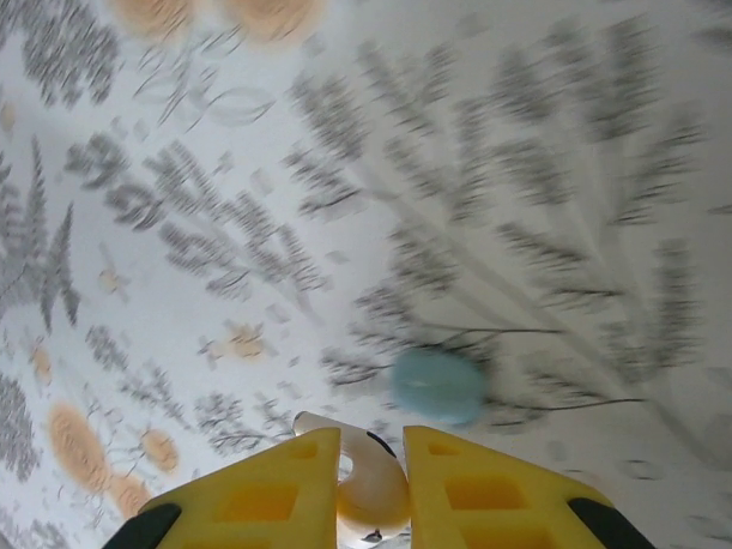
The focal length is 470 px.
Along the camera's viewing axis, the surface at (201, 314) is 15 centimeters out.
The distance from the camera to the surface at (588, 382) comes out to 10 centimeters.
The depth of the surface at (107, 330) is 17 centimeters.
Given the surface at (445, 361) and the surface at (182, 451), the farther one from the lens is the surface at (182, 451).
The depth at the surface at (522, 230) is 10 centimeters.
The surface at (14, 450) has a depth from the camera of 23 centimeters.
